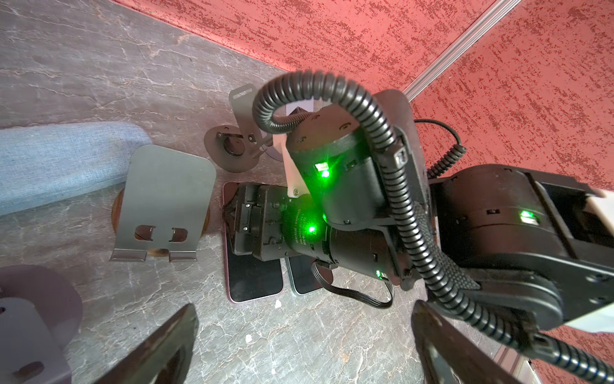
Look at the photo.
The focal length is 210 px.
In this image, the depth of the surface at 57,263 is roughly 18.7 centimetres.
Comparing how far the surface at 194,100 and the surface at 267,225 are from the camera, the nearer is the surface at 267,225.
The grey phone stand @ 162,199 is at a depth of 19.6 centimetres.
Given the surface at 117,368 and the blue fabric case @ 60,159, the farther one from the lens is the blue fabric case @ 60,159.
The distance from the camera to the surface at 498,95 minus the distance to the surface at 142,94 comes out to 30.6 centimetres.
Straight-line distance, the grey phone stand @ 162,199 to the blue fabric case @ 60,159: 9.9 centimetres.
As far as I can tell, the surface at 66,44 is 27.6 centimetres from the camera.
